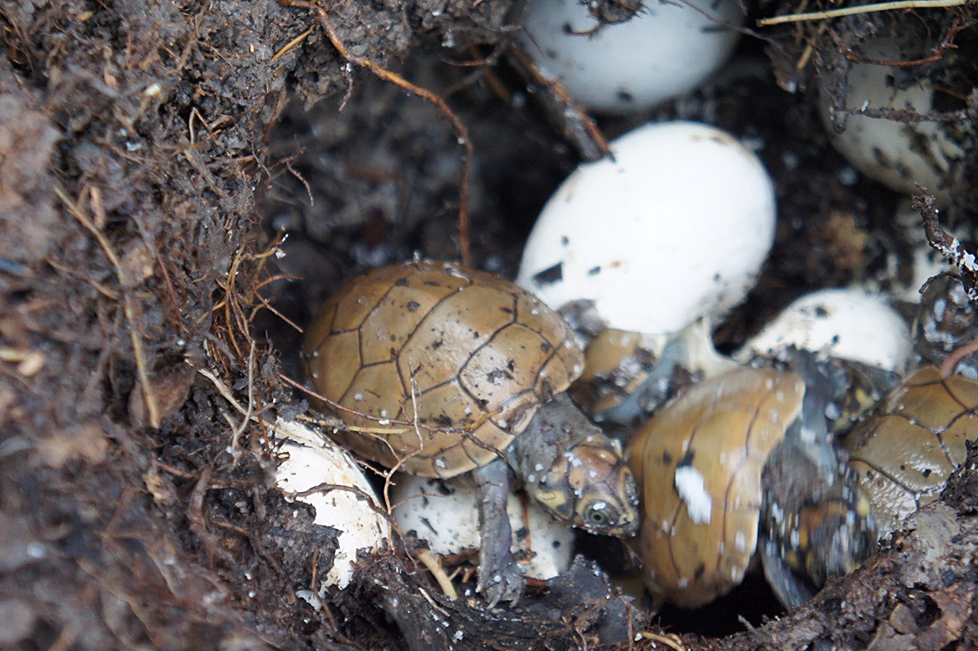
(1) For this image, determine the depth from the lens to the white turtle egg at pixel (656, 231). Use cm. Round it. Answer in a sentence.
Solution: From where the picture was taken, the white turtle egg at pixel (656, 231) is about 18 centimetres away.
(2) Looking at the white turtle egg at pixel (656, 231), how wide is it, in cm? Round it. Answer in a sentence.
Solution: Width-wise, the white turtle egg at pixel (656, 231) comes in at 3 centimetres.
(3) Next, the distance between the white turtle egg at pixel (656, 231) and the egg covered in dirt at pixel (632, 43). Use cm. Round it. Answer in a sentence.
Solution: The direct distance between the white turtle egg at pixel (656, 231) and the egg covered in dirt at pixel (632, 43) works out to 3 centimetres.
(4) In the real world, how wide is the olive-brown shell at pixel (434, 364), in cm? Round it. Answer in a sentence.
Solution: The olive-brown shell at pixel (434, 364) measures 4 centimetres across.
